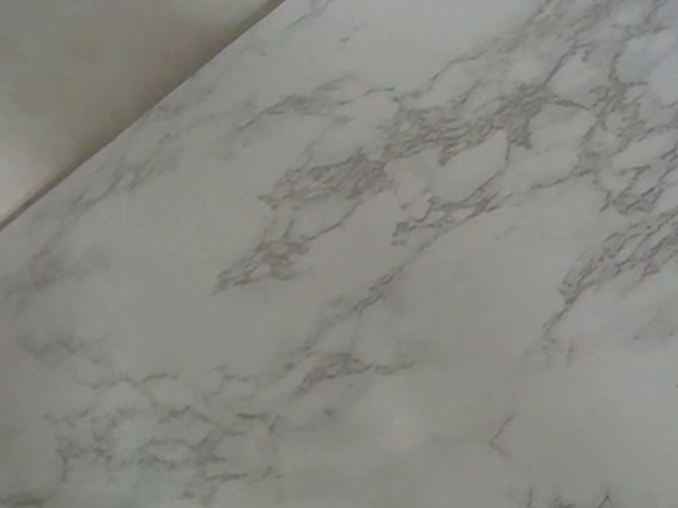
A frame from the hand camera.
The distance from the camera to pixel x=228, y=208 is 411 mm.
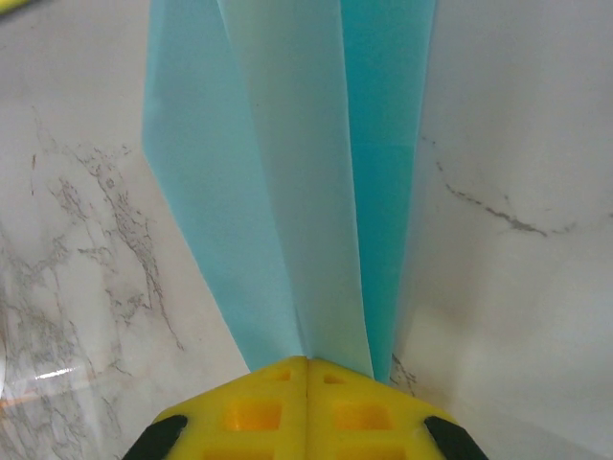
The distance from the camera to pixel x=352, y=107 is 82 mm.
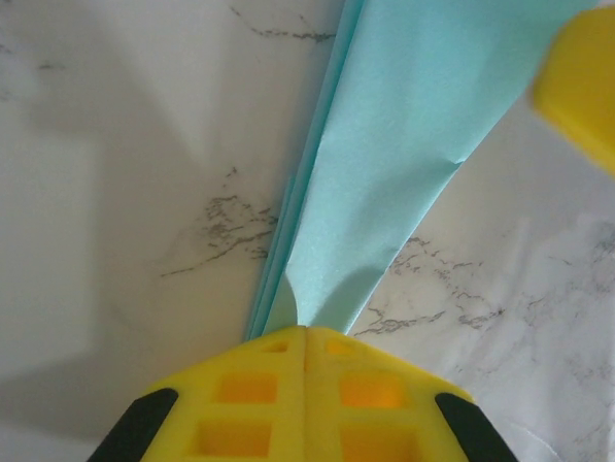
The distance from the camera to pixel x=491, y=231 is 133 mm.
